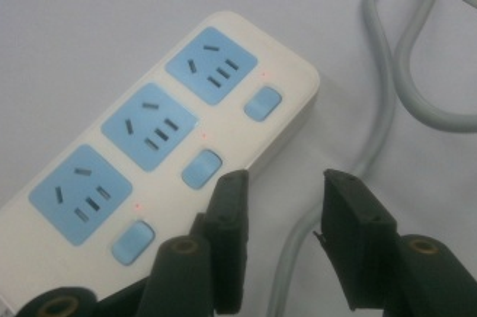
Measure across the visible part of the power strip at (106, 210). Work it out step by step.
Real size ≈ 16.3 cm
Opposite edges: (8, 303), (283, 46)
Apparent size = √((283 − 8)² + (303 − 46)²) = 376 px
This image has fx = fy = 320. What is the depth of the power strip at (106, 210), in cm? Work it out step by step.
Distance = focal length × real size / apparent size = 320 × 16.3 / 376 = 13.9 cm
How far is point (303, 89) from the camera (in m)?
0.151
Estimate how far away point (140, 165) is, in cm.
13.9
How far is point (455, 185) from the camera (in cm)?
16.9
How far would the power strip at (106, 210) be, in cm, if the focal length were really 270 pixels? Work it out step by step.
Distance = focal length × real size / apparent size = 270 × 16.3 / 376 = 11.7 cm
